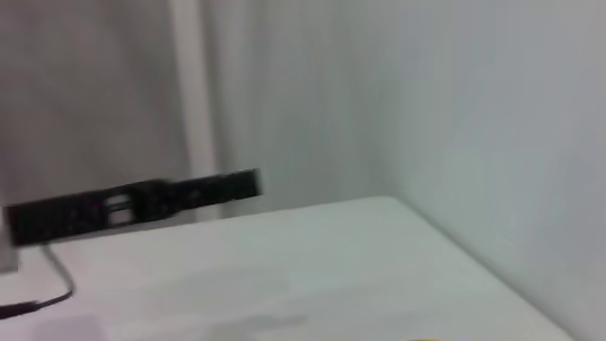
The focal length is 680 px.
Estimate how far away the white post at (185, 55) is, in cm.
131.6
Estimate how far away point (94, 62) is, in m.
1.27
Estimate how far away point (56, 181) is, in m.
1.33
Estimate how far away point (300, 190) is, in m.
1.26
